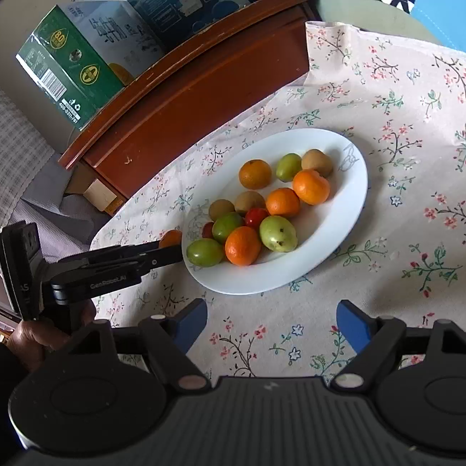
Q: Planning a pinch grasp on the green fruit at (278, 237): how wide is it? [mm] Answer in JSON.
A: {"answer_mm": 29}
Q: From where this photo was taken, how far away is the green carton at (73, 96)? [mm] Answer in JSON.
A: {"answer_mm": 275}
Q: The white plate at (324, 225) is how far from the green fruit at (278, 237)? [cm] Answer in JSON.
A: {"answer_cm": 3.9}
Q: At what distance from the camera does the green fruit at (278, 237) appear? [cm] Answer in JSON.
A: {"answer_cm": 20.7}
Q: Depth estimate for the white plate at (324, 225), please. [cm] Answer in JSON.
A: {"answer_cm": 21.3}
